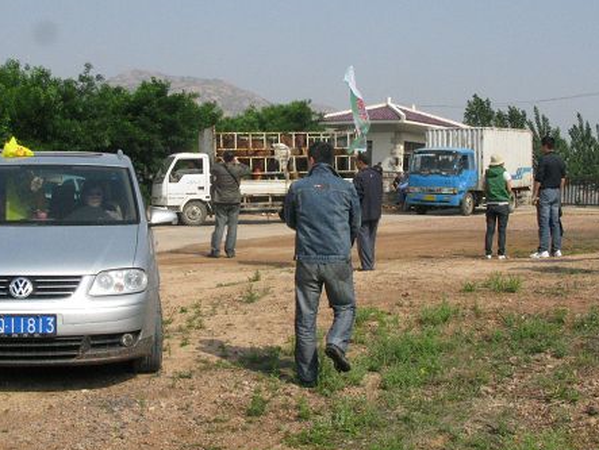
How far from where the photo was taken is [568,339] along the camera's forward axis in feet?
28.2

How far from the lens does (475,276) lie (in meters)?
12.0

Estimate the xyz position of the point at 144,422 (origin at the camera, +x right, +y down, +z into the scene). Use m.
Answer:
(-1.04, 1.32, 6.98)

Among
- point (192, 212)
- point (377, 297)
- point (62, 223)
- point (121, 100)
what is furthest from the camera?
point (121, 100)

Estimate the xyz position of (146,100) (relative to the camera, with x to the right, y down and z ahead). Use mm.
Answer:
(-5168, -4208, 34913)

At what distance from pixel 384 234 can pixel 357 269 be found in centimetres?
1086

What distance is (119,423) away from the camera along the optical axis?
692 cm

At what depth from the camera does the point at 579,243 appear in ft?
65.9

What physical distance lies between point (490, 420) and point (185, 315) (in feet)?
14.9

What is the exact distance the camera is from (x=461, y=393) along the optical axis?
7500mm

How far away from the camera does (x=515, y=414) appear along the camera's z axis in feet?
23.0

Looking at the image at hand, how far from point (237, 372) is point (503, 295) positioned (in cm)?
348

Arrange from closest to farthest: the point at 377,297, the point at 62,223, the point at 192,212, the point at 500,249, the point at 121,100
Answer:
1. the point at 62,223
2. the point at 377,297
3. the point at 500,249
4. the point at 192,212
5. the point at 121,100

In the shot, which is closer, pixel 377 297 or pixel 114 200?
pixel 114 200

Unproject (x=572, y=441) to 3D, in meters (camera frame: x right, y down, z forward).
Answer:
(1.65, 1.31, 6.31)

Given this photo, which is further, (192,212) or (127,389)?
(192,212)

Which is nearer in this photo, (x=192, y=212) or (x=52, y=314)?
(x=52, y=314)

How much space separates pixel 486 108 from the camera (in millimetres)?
58298

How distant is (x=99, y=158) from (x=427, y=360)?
11.3 ft

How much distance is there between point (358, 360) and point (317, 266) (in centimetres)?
110

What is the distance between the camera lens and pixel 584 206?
4350 cm

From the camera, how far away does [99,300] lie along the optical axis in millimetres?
7340

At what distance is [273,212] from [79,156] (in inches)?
860
